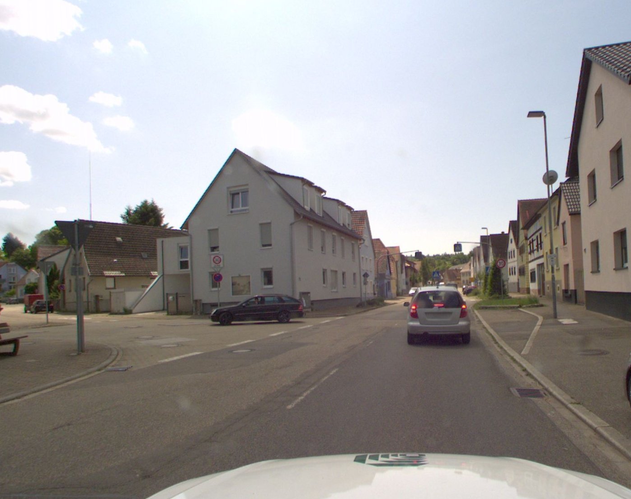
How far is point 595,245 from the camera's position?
17.0 m

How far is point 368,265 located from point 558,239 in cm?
2334

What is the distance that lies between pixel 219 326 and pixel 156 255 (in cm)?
2413

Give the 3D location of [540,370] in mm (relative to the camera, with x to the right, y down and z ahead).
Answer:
(3999, 2109, 7118)

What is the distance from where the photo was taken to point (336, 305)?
36.8 m

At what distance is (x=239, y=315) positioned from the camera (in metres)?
21.4

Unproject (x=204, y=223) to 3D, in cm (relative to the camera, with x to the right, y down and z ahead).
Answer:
(-767, -173, 3325)

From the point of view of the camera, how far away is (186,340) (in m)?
14.6

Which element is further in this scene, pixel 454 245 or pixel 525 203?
pixel 525 203

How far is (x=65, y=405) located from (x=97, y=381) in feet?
5.79

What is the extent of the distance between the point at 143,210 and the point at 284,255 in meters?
45.3

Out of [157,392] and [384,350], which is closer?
[157,392]

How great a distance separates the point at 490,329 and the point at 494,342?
3257 mm

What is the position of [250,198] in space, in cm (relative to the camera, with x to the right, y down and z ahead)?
(-420, -336, 3152)

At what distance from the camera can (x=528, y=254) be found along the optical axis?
46.7 metres

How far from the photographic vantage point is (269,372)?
830 centimetres

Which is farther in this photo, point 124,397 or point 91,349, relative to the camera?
point 91,349

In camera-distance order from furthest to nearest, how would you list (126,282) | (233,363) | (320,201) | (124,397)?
(126,282) → (320,201) → (233,363) → (124,397)

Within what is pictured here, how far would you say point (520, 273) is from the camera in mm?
53252

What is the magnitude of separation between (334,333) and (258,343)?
3197 millimetres

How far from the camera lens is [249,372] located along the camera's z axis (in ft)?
27.7

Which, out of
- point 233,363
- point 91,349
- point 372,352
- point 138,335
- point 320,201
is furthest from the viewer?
point 320,201

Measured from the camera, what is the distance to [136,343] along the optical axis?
14.5 m
